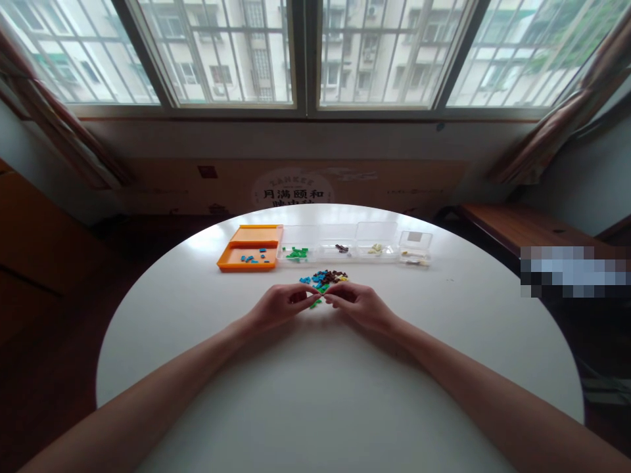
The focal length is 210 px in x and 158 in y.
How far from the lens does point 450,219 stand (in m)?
1.308

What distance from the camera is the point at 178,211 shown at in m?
1.450

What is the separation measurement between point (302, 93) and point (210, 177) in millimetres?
766

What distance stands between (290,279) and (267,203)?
3.585 ft

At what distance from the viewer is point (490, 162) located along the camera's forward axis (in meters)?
1.242

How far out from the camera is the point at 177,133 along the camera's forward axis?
1.061 metres

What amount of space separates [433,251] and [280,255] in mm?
357

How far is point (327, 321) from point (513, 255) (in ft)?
3.232

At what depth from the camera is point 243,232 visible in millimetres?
564

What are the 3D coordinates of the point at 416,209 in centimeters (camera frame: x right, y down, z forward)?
(70.9, -25.5, 147.3)

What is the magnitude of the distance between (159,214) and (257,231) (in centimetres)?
129.6

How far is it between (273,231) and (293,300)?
0.270 m

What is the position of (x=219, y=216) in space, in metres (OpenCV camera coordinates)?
(-0.724, -0.195, 1.550)

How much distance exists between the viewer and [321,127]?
110.1cm

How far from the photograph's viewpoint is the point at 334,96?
1.279 meters

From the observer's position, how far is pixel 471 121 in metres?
1.080

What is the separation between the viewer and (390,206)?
1.456 meters

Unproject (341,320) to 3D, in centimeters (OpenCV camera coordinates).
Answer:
(4.3, 19.0, 35.4)
